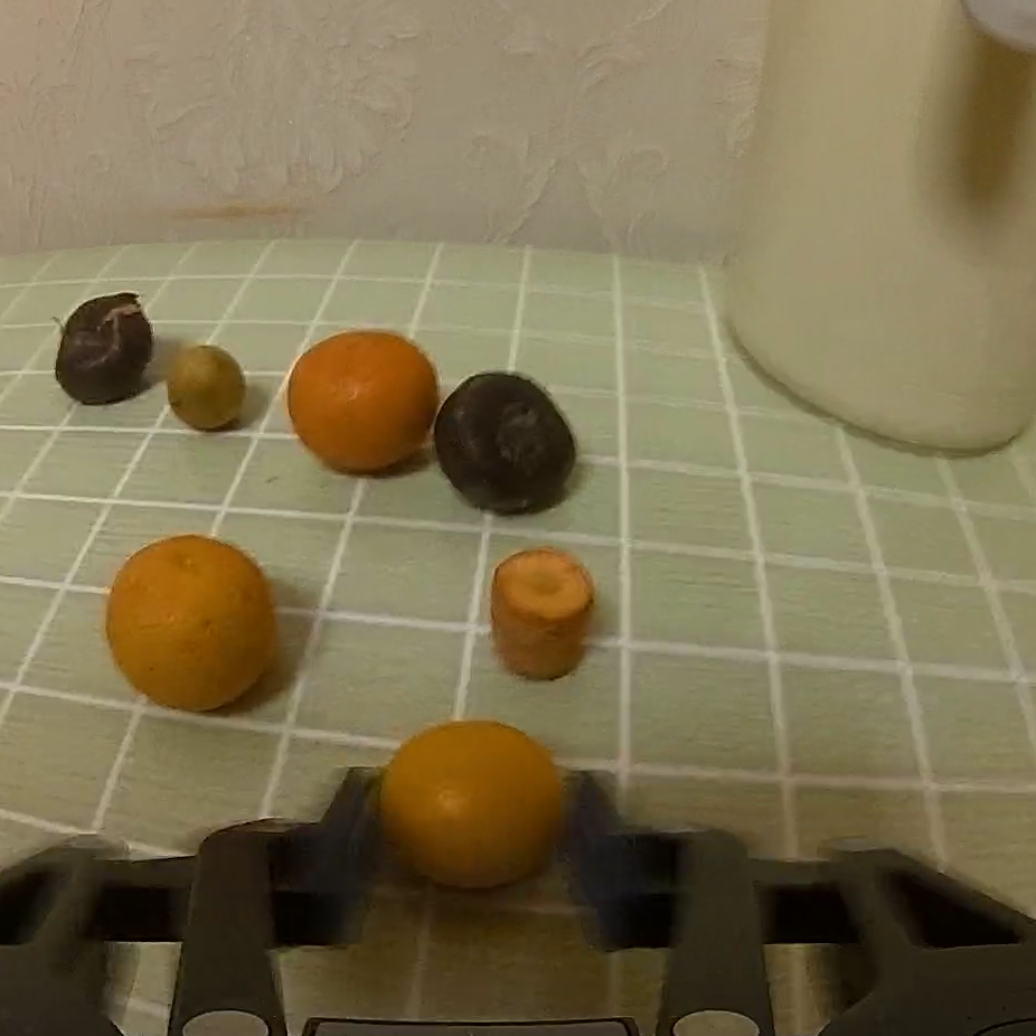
In the depth comparison of the small orange at column 472, row 806 and the carrot stub at column 542, row 611, the closer one is the small orange.
To fit around the carrot stub at column 542, row 611, the fingers should spread 23 mm.
The estimated depth of the cream jug at column 920, row 208 from the camera is 194 mm.
The distance from the carrot stub at column 542, row 611 to the small green fruit at column 205, row 387 is 131 mm.
From the cream jug at column 920, row 208 to the small orange at column 472, row 806 it is 204 mm.
The range from the camera to the small green fruit at column 205, row 387 is 243 mm.
